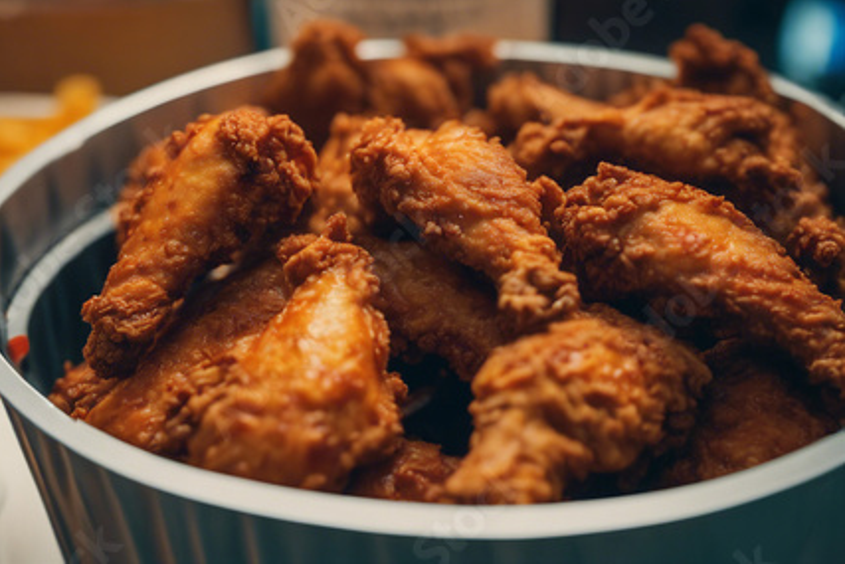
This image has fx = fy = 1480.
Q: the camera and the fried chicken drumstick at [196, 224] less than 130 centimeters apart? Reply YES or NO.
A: YES
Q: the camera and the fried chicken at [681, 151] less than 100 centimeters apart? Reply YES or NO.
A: YES
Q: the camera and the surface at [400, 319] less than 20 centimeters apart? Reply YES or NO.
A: NO
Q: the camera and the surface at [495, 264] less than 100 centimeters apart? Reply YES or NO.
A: YES
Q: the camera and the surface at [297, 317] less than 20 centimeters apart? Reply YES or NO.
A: NO
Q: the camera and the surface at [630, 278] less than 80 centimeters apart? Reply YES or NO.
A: YES
